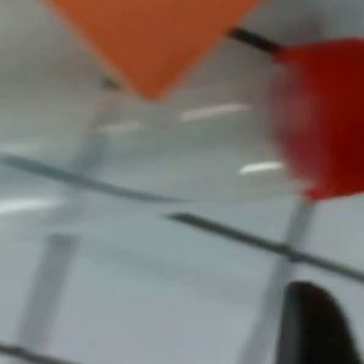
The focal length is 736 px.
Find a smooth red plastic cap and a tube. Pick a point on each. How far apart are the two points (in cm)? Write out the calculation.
Smooth red plastic cap: pixel (343, 115), depth ≈ 15.0 cm
Tube: pixel (92, 158), depth ≈ 15.9 cm
Difference across the image ≈ 5.2 cm
Depth difference = 15.9 - 15.0 = 0.9 cm
Total distance = √(difference across the image² + depth difference²) = √(5.2² + 0.9²) = 5.3 cm
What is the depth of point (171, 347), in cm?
16.4
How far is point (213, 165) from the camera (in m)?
0.163
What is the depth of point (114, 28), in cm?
13.7
